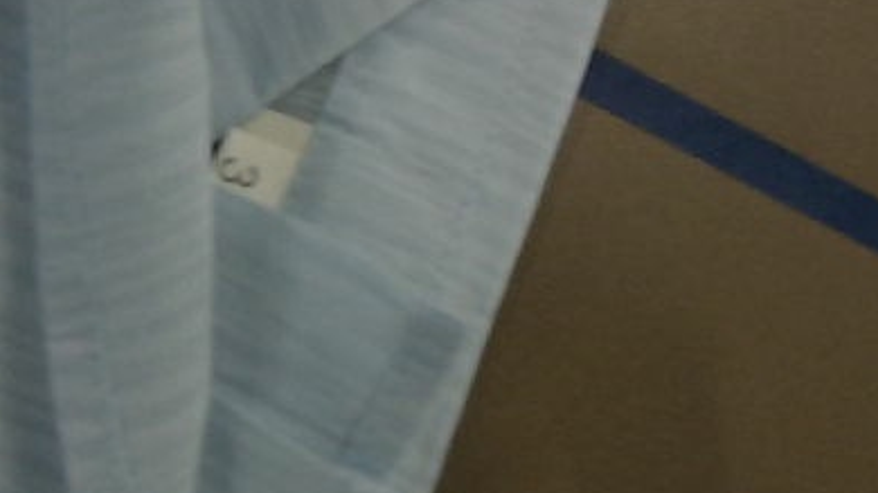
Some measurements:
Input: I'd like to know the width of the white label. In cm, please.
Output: 1.2 cm.
